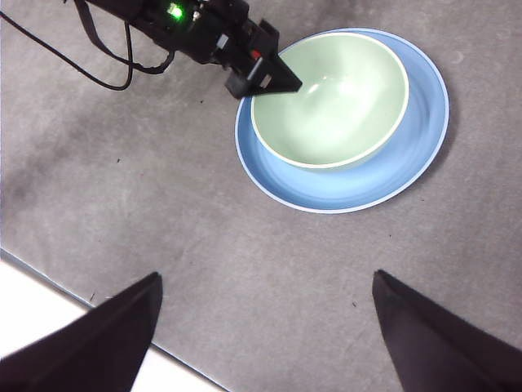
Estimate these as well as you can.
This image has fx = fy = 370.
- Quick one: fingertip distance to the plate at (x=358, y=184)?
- 23.9 centimeters
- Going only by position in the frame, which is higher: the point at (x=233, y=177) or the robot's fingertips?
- The point at (x=233, y=177)
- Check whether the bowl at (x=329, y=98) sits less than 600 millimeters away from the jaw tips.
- Yes
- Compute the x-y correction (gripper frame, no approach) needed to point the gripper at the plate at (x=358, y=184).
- 8.4 centimeters to the right, 4.3 centimeters down
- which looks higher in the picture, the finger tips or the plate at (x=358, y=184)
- The plate at (x=358, y=184)
